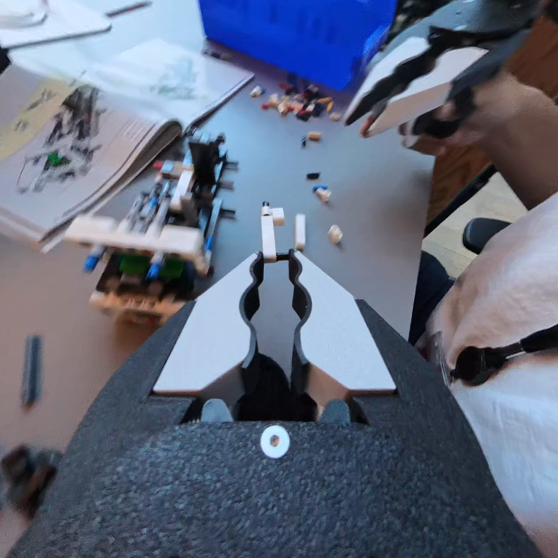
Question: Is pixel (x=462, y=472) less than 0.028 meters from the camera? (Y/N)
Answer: N.

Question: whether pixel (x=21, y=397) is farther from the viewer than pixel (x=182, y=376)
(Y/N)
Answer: Y.

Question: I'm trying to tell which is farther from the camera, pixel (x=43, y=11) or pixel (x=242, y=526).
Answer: pixel (x=43, y=11)

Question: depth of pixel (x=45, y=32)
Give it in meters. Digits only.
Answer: 0.343

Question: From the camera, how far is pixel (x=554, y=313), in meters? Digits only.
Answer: 0.173

